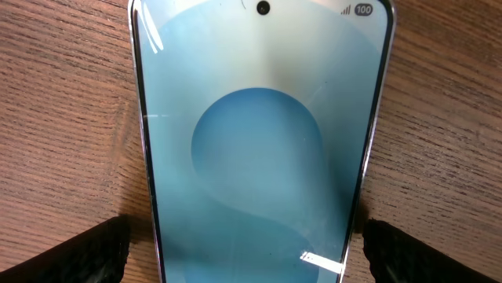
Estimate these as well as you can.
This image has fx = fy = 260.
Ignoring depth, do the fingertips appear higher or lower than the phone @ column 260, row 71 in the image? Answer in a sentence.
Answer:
The fingertips are lower in the image.
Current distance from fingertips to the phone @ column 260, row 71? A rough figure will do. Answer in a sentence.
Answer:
Measured from the fingertips, the phone @ column 260, row 71 is 2 in away.
